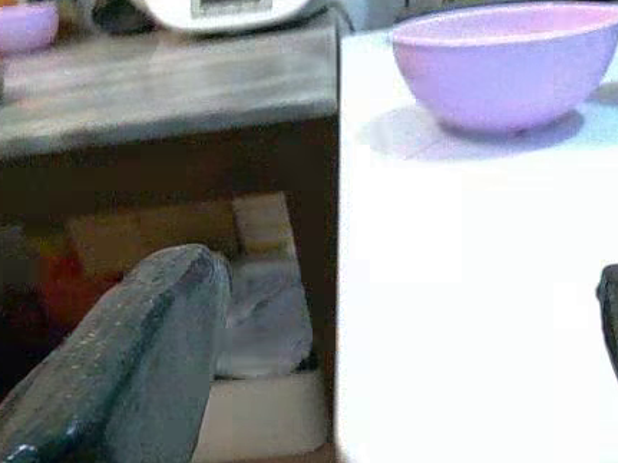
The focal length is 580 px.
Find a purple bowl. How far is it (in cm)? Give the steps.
Position in the image: (508, 66)
Endpoints: (402, 73), (610, 62)
Span in the image = √((610 - 402)² + (73 - 62)²) = 208 px
True span ≈ 12.1 cm
Distance from the camera = focal length · true span / span in the image = 580 · 12.1 / 208 = 33.7 cm
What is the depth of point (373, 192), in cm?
32.0
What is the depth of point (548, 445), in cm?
15.5
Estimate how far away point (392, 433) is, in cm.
16.6
